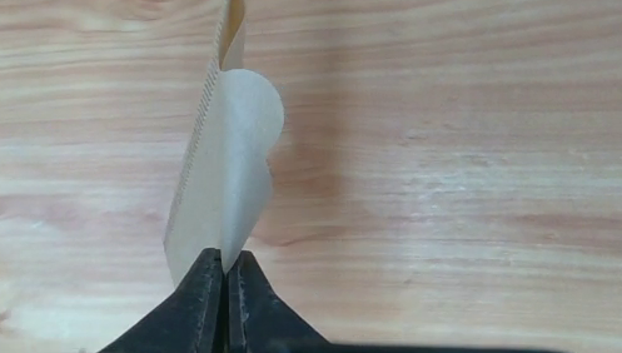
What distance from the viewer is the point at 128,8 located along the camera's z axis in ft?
0.774

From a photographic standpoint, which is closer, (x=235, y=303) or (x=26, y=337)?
(x=235, y=303)

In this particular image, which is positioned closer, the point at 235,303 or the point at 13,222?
the point at 235,303

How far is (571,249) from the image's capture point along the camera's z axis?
0.780 ft

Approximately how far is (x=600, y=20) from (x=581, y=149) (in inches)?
1.95

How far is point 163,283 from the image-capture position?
0.253 m

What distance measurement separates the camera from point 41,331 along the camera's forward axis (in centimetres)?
26.1

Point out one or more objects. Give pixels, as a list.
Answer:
- light-tan coffee filter (227,160)

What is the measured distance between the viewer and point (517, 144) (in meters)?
0.234

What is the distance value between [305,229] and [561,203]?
0.342 ft

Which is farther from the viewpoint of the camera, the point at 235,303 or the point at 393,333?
the point at 393,333

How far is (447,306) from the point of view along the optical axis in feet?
0.801

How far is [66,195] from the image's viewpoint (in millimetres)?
250

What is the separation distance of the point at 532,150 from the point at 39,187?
224 millimetres

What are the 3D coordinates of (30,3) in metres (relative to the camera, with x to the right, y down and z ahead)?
(-0.132, -0.082, 0.238)

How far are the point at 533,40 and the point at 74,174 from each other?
0.684 feet

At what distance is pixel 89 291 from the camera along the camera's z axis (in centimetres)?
25.6

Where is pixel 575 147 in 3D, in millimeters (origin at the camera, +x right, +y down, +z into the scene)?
(103, -11, 232)
